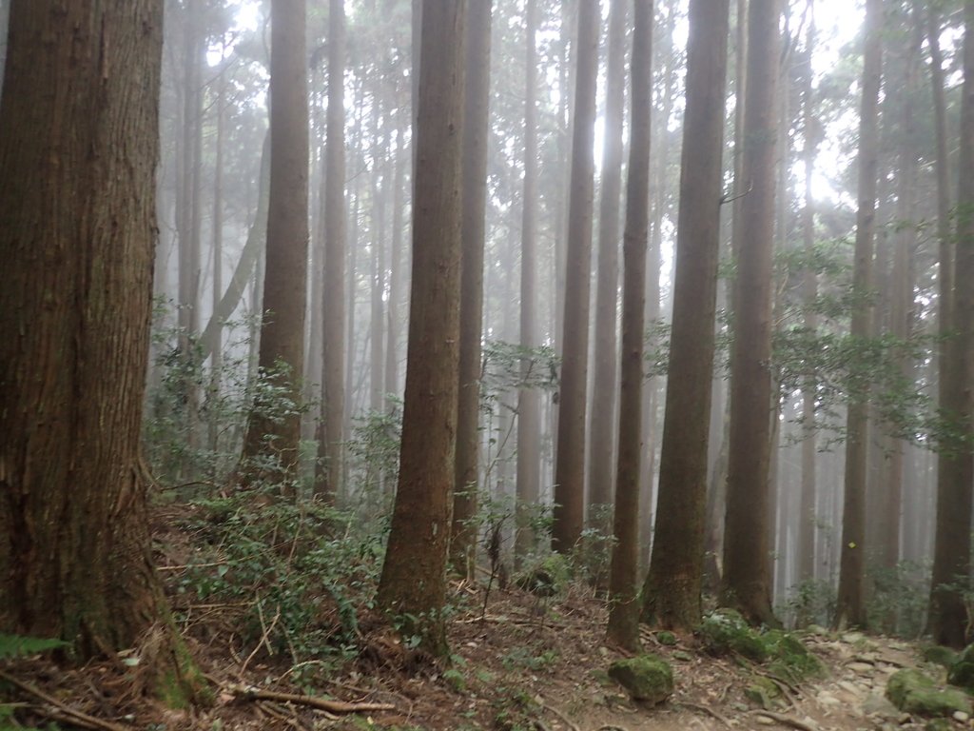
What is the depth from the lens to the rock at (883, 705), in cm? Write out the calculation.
Opposite edges: (863, 712), (900, 712)
True size parallel to the image plane ~ 38.1 cm
Size in pixels = 900 - 863 = 37 px
Focal length ~ 730 px
Distance = focal length * true size / size in pixels = 730 * 38.1 / 37 = 751.7 cm
